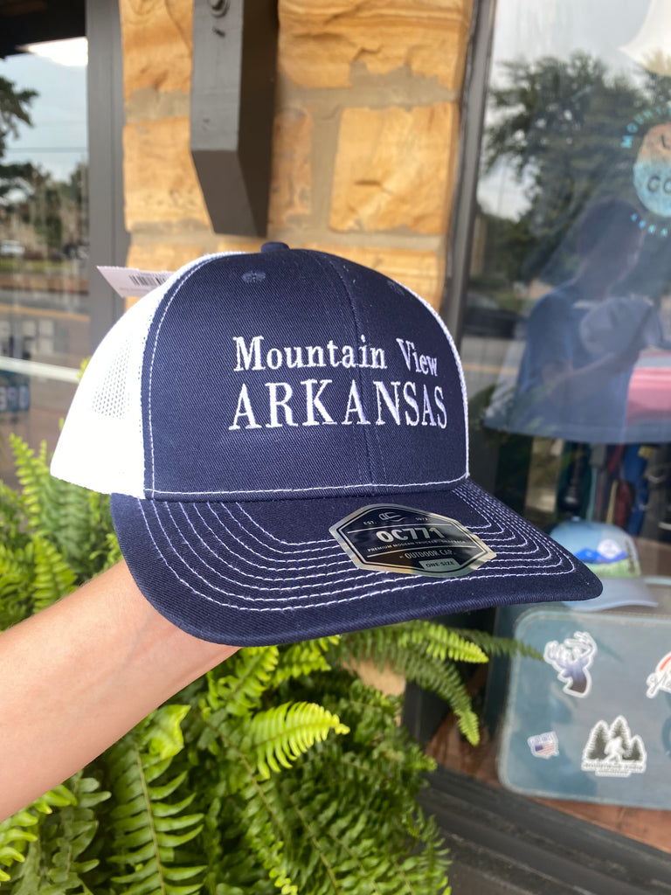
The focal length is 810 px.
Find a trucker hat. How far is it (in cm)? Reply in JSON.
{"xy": [298, 457], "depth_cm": 33.7}
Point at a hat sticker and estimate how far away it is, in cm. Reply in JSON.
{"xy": [410, 542], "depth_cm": 31.8}
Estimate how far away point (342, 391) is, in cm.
34.9
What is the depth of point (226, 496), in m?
0.329
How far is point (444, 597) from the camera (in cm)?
29.2
